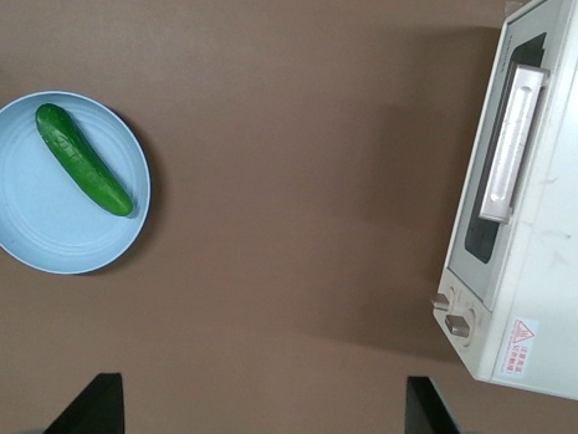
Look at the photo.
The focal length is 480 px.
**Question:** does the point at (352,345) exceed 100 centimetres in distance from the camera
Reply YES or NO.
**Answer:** NO.

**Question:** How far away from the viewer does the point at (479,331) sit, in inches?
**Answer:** 17.1 inches.

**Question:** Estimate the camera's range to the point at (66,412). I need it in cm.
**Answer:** 11.5 centimetres.

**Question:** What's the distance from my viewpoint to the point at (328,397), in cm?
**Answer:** 65.0 centimetres.

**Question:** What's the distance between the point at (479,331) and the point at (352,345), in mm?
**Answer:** 230 millimetres.

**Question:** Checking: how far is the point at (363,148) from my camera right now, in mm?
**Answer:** 598 millimetres.

